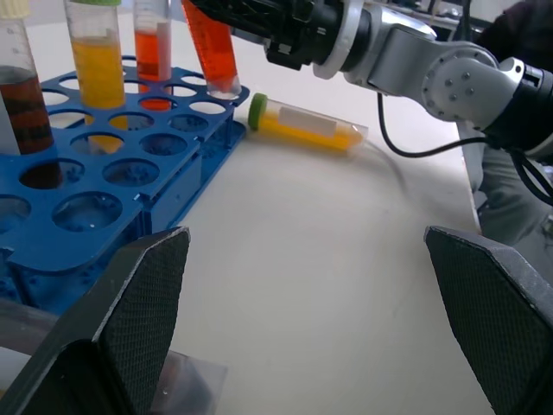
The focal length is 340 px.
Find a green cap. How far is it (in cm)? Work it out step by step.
Pixel: (257, 105)
Opposite edges: (251, 127), (262, 94)
Size in the image = √((262 − 251)² + (127 − 94)²) = 35 px
Actual size ≈ 3.4 cm
Depth = focal length × actual size / size in the image = 340 × 3.4 / 35 = 33.0 cm
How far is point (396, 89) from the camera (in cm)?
28.2
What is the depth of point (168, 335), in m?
0.08
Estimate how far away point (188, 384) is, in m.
0.14
